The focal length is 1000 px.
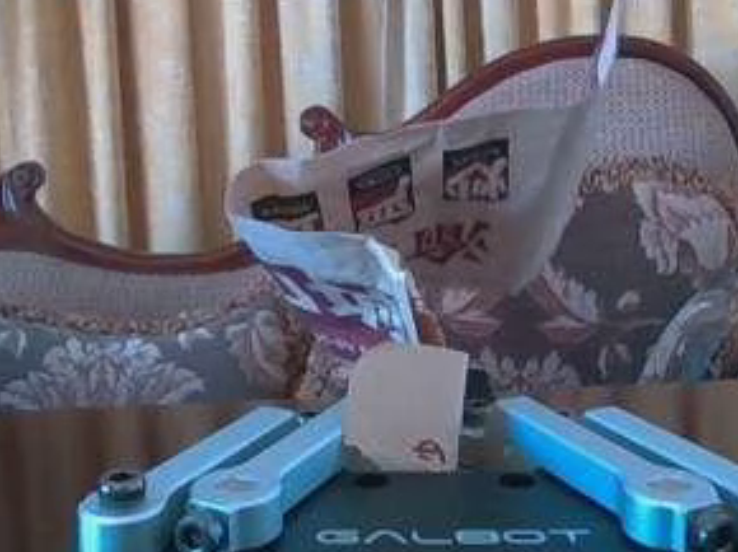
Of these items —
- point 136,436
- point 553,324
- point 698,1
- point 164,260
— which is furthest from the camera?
point 698,1

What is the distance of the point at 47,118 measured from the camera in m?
2.348

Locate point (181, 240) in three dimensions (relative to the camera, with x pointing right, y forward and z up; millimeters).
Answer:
(-444, 2377, 88)

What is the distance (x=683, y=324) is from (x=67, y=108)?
5.191ft

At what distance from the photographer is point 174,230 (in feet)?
7.844

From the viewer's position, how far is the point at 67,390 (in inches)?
63.27

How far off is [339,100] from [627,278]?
97.0 centimetres

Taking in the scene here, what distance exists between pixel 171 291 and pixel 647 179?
84.6cm

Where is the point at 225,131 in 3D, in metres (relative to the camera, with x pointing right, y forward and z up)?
(-0.344, 2.369, 0.350)

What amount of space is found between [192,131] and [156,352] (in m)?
0.840

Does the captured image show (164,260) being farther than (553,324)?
Yes

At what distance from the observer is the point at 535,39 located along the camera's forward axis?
7.742ft

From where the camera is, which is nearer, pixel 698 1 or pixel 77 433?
pixel 77 433

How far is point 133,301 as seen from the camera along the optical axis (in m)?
1.784

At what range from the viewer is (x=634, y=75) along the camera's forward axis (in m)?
1.757

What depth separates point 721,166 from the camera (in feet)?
5.857

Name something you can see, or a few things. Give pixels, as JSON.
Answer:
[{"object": "wrapper", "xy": [395, 207]}]

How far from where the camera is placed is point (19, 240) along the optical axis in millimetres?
1852
